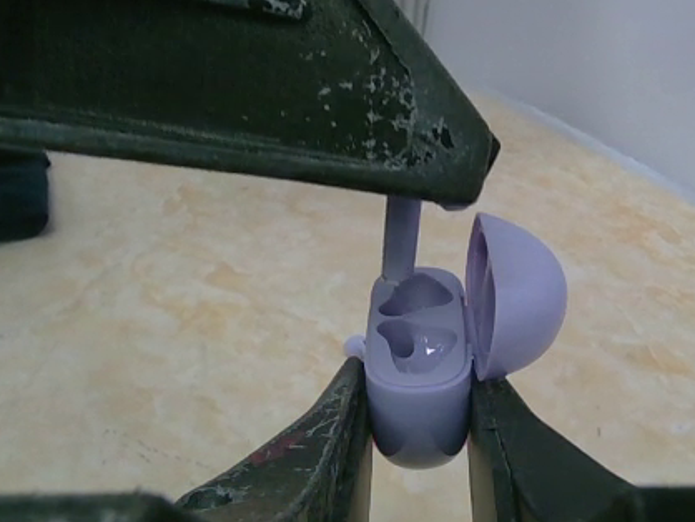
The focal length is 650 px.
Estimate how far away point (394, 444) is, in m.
0.122
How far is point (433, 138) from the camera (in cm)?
9.7
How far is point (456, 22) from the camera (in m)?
0.888
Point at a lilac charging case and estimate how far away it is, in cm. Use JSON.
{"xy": [438, 336], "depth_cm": 12.6}
